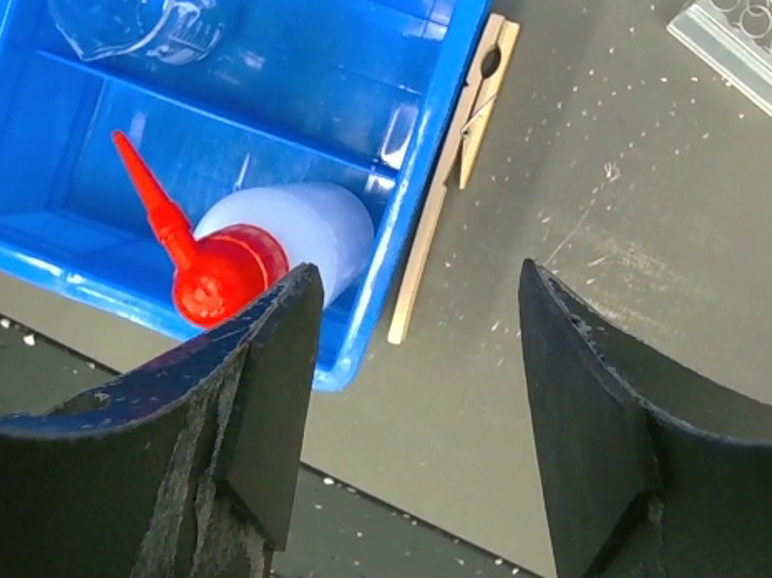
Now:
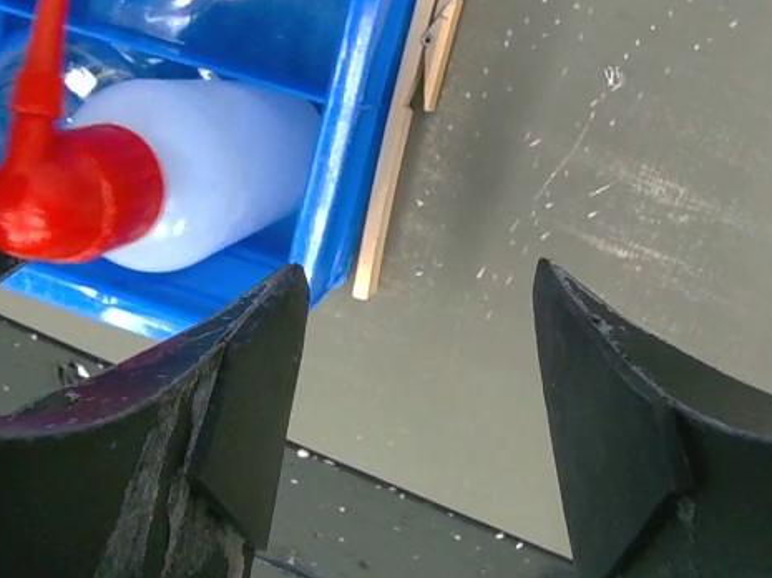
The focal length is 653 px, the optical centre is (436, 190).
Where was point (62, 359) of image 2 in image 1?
hidden
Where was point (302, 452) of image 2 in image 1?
[328, 480]
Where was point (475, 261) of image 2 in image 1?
[491, 316]
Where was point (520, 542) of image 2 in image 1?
[516, 568]
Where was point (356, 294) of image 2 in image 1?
[390, 339]
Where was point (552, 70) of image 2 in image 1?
[562, 162]
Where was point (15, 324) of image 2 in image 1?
[75, 354]
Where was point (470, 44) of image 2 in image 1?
[497, 137]
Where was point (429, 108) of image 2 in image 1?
[462, 187]
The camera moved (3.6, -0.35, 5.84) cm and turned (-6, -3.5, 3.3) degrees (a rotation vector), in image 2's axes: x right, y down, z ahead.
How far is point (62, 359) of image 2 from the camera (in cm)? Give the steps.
In image 1: hidden, so can't triangulate
Depth by eye ≈ 32.3 cm
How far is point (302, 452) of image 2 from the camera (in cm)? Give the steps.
In image 1: (328, 480)
Lens distortion: small
With the camera's turn undone = (328, 480) rotated by (6, 3.5, -3.3) degrees = (386, 404)
Parallax in x = 386 − 302 = 84 px
Pixels from centre = 386 − 436 = -50 px
Depth = (focal length × move right − pixels from centre × move ahead) ÷ parallax = (653 × 3.6 − (-50) × 5.84) ÷ 84 = (2350.8 − (-292)) ÷ 84 = 2642.8 ÷ 84 = 31.5 cm
